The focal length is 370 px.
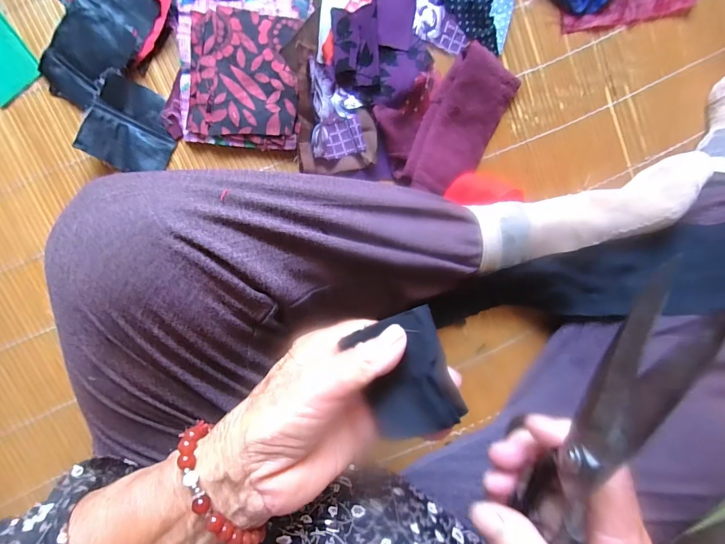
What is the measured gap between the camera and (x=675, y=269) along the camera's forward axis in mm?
345

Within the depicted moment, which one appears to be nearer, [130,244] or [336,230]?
[130,244]

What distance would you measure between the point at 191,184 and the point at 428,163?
222 mm

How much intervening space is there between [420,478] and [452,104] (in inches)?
14.13

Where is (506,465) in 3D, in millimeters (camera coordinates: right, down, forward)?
(83, 111, 213)

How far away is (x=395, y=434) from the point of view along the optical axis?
212 mm

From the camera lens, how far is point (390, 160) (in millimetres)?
362

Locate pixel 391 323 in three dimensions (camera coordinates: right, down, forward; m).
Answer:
(0.016, 0.028, 0.205)

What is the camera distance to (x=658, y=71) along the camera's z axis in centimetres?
39.2

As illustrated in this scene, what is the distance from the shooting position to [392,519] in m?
0.260

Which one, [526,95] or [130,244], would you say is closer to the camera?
[130,244]

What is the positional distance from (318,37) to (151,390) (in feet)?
1.043

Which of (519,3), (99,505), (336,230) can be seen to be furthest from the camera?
(519,3)

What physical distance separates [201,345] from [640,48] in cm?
50.5

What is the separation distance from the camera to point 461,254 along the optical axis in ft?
1.053

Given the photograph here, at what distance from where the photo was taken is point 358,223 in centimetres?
26.9

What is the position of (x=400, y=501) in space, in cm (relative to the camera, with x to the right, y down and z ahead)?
(2.8, 17.1, 27.6)

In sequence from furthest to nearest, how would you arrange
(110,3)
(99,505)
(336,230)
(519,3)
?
(519,3), (110,3), (336,230), (99,505)

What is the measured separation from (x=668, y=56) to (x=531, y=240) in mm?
269

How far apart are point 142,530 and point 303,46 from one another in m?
0.337

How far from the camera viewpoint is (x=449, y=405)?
199 millimetres

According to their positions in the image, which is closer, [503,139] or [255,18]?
[255,18]

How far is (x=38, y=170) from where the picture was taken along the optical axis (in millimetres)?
333
